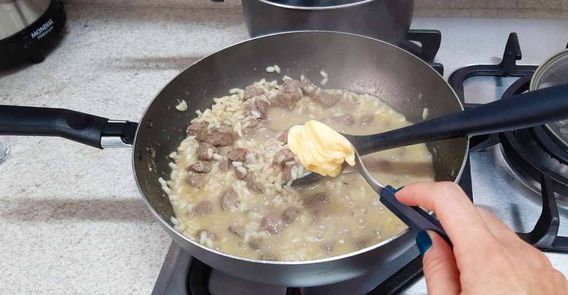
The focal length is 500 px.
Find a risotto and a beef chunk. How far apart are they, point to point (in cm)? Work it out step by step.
Risotto: at (264, 172), depth ~ 46.2 cm
Beef chunk: at (218, 136), depth ~ 49.4 cm
Difference in the image plane ~ 5.8 cm
Depth difference = 49.4 - 46.2 = 3.2 cm
Total distance = sqrt(difference in the image plane**2 + depth difference**2) = sqrt(5.8**2 + 3.2**2) = 6.6 cm
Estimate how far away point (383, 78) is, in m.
0.515
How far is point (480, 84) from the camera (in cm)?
51.9
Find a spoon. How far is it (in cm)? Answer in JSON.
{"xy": [399, 208], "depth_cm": 31.2}
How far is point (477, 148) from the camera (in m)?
0.456
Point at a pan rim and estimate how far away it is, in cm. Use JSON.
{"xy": [307, 261], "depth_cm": 32.3}
